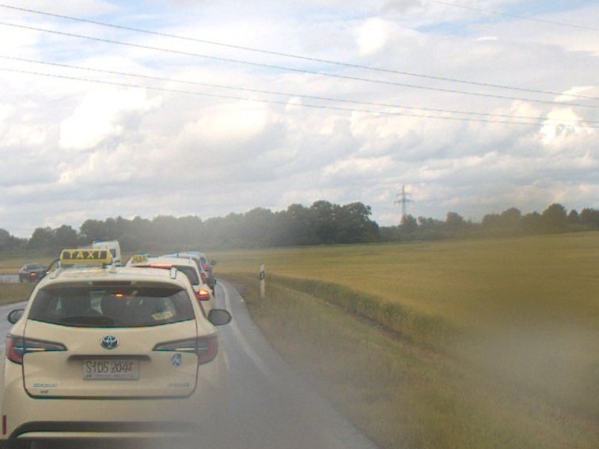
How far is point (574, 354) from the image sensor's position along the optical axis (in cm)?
2008

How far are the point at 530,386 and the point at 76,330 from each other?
1339 centimetres

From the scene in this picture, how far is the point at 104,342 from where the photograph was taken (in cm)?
861

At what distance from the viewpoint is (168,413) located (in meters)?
8.60

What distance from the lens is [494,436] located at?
11.2 meters

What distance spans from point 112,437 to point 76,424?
0.30 metres

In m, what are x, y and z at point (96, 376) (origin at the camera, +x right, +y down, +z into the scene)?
(-1.38, 0.99, 8.59)

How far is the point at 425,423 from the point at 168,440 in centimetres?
391

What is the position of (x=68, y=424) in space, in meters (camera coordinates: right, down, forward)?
(-1.56, 1.29, 8.50)

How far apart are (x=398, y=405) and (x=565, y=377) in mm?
7152

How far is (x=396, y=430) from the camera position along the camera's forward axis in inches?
436

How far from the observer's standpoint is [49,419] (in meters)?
8.51

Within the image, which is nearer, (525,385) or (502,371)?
(525,385)

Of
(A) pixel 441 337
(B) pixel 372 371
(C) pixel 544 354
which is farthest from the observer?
(A) pixel 441 337

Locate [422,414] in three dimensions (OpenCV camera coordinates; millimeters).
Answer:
(1162, 1736, 12424)

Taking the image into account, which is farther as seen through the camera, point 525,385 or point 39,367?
point 525,385

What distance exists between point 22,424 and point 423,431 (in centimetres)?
392

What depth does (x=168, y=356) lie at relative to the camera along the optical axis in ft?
28.4

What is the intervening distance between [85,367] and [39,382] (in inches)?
13.1

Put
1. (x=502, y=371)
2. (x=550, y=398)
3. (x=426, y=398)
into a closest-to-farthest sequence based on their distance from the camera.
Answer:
(x=426, y=398) → (x=550, y=398) → (x=502, y=371)

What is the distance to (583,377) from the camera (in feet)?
62.1

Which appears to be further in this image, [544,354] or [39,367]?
[544,354]

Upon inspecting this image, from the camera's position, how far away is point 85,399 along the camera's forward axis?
28.1 ft
